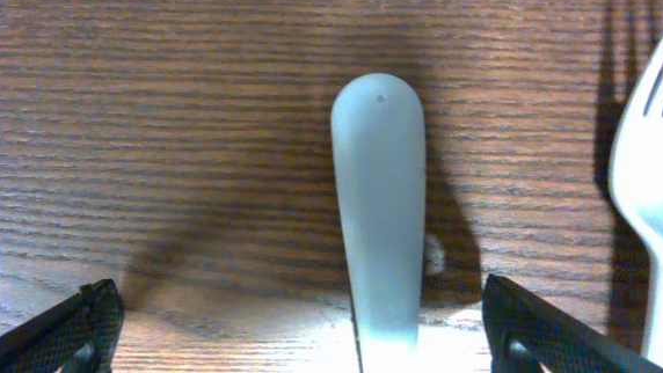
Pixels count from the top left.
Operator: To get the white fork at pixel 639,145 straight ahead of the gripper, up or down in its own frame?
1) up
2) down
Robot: 1)
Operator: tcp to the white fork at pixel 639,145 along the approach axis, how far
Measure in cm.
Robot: 1.5 centimeters
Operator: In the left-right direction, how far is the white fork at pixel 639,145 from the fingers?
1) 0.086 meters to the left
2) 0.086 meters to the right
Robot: 2)
